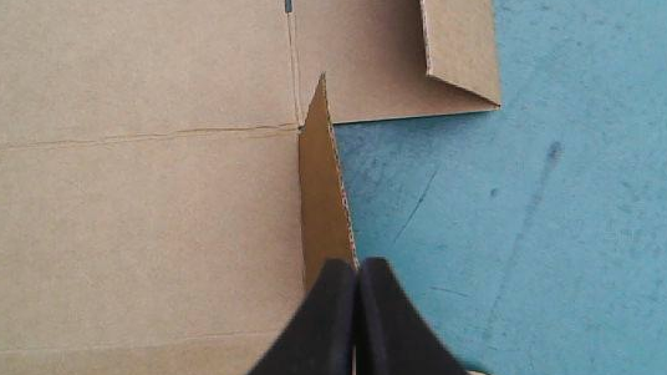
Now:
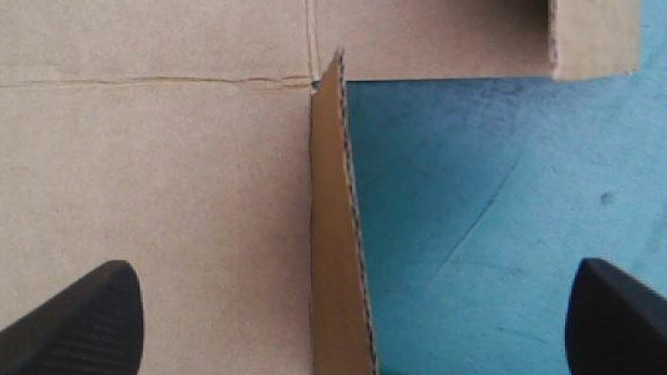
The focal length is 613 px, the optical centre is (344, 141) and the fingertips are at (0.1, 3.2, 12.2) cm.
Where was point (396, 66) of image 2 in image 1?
[353, 113]
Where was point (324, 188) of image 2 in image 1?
[312, 174]
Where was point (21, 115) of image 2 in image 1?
[98, 159]
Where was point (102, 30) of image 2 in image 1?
[157, 101]
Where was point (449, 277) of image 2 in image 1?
[397, 254]
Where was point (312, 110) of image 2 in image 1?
[300, 142]
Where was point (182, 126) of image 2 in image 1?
[211, 160]
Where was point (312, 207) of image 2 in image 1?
[302, 204]
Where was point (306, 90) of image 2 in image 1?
[295, 132]
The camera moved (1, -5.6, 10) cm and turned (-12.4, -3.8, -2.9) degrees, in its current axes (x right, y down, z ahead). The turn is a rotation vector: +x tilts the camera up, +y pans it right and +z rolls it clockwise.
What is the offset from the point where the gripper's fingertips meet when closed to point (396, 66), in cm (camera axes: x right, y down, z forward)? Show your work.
Same point in image 1: (353, 113)
Lens distortion: small
Corrected for the turn = (353, 113) rotated by (12.4, 3.8, 2.9) degrees = (400, -22)
Parallax in y = -22 - 66 = -88 px
Pixels from centre = -22 - 141 = -163 px
Depth = (focal length * move down - pixels from centre * move ahead) / parallax = (613 * (-5.6) - (-163) * 10) / (-88) = (-3432.8 - (-1630)) / (-88) = -1802.8 / (-88) = 20.5 cm
Right of the camera = (x - centre x) * depth / focal length = (396 - 344) * 20.5 / 613 = 1.7 cm
Down from the camera = (y - centre y) * depth / focal length = (66 - 141) * 20.5 / 613 = -2.5 cm
From the fingertips = (right, down, depth) - fingertips = (1.7, -2.5, 20.5) - (0.1, 3.2, 12.2) = (1.6, -5.7, 8.3) cm
Would the fingertips close on that exact spot? no
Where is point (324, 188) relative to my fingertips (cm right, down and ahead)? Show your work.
Same point in image 1: (312, 174)
Lens distortion: small
Corrected for the turn = (312, 174) rotated by (12.4, 3.8, 2.9) degrees = (354, 40)
Parallax in y = 40 - 188 = -148 px
Pixels from centre = 40 - 141 = -101 px
Depth = (focal length * move down - pixels from centre * move ahead) / parallax = (613 * (-5.6) - (-101) * 10) / (-148) = (-3432.8 - (-1010)) / (-148) = -2422.8 / (-148) = 16.4 cm
Right of the camera = (x - centre x) * depth / focal length = (324 - 344) * 16.4 / 613 = -0.5 cm
Down from the camera = (y - centre y) * depth / focal length = (188 - 141) * 16.4 / 613 = 1.3 cm
From the fingertips = (right, down, depth) - fingertips = (-0.5, 1.3, 16.4) - (0.1, 3.2, 12.2) = (-0.6, -1.9, 4.2) cm
Would the fingertips close on that exact spot? no
